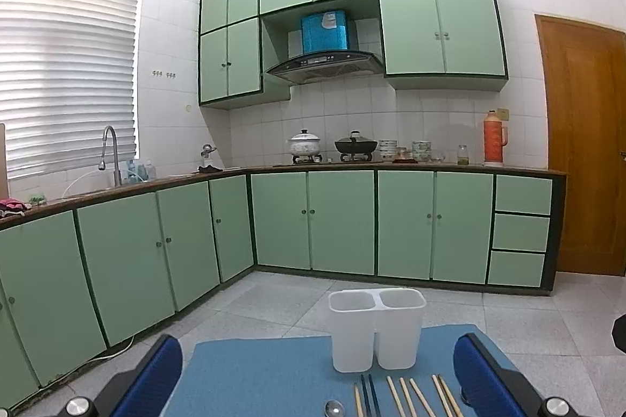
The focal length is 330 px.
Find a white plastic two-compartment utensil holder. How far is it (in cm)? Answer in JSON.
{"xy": [375, 320], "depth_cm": 49.2}
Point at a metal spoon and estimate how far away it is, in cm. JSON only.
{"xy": [336, 415], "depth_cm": 42.1}
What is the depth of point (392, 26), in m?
1.746
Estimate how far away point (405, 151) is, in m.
2.055
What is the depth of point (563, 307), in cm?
158.5
